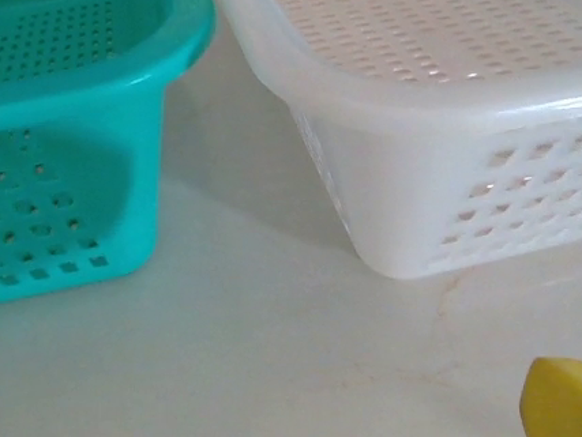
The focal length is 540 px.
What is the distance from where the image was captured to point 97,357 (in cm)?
18.0

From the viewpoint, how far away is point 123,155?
0.138 m

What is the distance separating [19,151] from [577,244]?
0.193 meters

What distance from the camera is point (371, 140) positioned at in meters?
0.123

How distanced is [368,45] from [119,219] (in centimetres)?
19.8

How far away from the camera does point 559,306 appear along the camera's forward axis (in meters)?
0.190

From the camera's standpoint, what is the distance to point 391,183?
0.447 feet

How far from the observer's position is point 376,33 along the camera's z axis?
314 millimetres

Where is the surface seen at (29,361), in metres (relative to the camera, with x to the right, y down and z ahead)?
(-0.090, 0.049, 0.180)

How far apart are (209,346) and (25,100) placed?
10.7 centimetres

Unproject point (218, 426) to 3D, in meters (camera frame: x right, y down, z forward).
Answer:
(-0.022, 0.063, 0.164)

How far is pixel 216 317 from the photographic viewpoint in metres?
0.190

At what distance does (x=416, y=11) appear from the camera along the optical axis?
1.085 feet

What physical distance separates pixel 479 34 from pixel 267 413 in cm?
24.5

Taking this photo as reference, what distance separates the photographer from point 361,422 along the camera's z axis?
16.5 centimetres

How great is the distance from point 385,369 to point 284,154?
113mm

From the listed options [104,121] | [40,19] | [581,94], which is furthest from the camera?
[40,19]

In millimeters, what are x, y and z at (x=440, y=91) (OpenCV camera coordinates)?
(27, -23, 98)

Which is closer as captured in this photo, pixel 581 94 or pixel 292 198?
pixel 581 94

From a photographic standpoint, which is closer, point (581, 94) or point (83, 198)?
point (581, 94)

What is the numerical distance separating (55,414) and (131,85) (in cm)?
11.5

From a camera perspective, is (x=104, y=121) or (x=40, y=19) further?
(x=40, y=19)

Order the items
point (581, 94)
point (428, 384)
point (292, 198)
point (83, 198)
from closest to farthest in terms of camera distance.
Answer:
point (581, 94) → point (83, 198) → point (428, 384) → point (292, 198)
